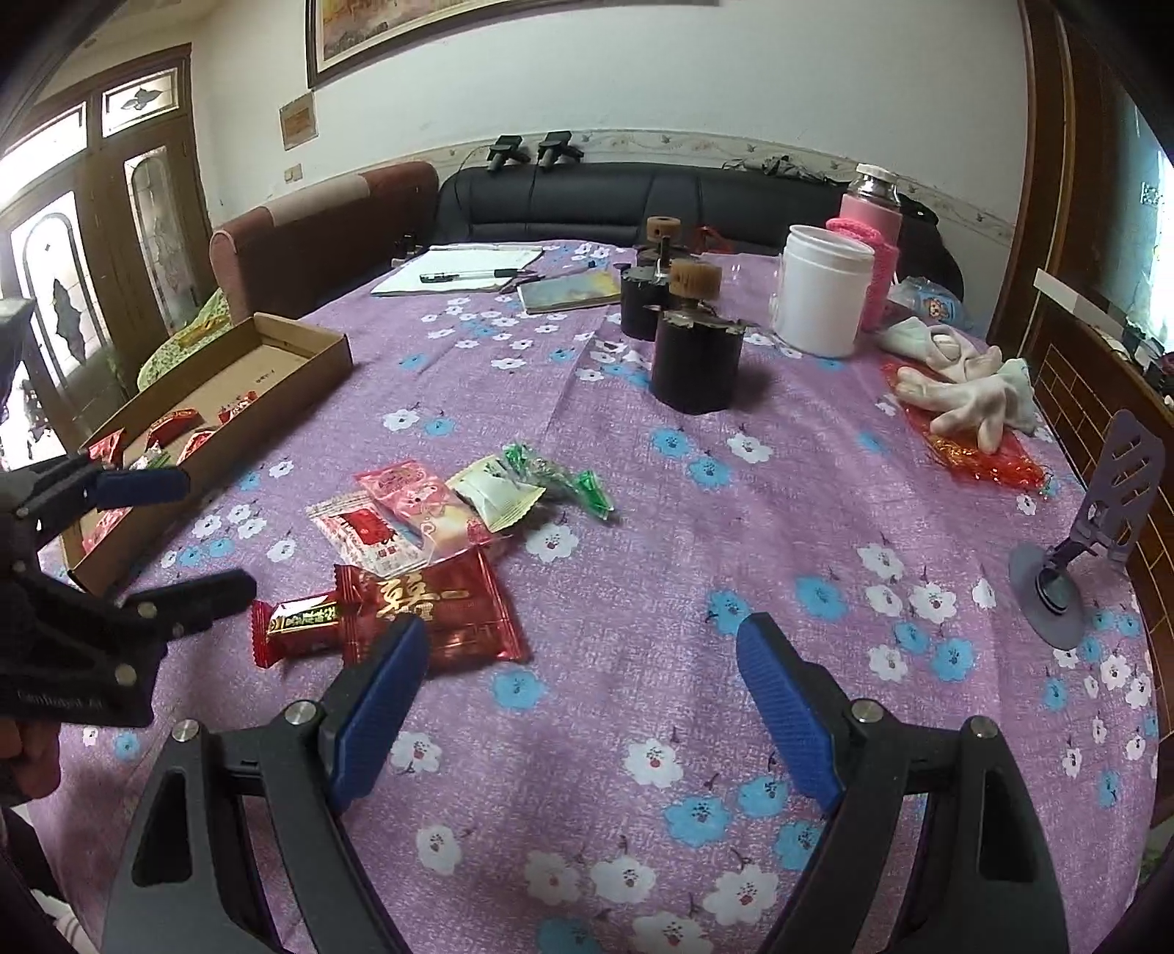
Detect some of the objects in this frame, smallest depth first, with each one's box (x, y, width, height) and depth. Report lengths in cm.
- red candy packet: [250, 591, 93, 77], 16.2 cm
- red candy packet: [335, 547, 196, 127], 16.8 cm
- red candy packet: [305, 491, 121, 86], 20.3 cm
- pink candy packet: [355, 459, 138, 105], 21.6 cm
- green candy wrapper: [502, 443, 113, 78], 22.1 cm
- white glove: [875, 317, 128, 66], 29.5 cm
- white plastic bucket: [773, 225, 101, 133], 30.1 cm
- pink thermos: [841, 164, 62, 82], 30.6 cm
- cardboard box: [62, 314, 290, 281], 36.0 cm
- white paper: [371, 244, 171, 52], 56.8 cm
- black sofa: [431, 163, 533, 136], 120.7 cm

